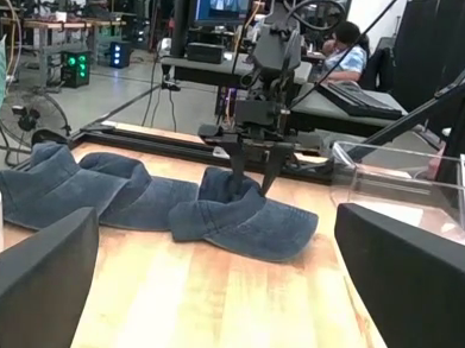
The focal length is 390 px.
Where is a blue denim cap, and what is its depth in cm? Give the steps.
Pixel: (255, 226)
Edges: (185, 202), (314, 230)
Size in pixels = sqrt((314 - 185)**2 + (230 - 202)**2) = 132 px
Real size ~ 17.6 cm
Distance from the camera = focal length * real size / size in pixels = 390 * 17.6 / 132 = 52.0 cm
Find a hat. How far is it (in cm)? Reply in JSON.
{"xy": [49, 190], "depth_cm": 50.7}
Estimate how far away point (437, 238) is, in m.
0.080
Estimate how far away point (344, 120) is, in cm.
109.7
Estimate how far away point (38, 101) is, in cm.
269.8
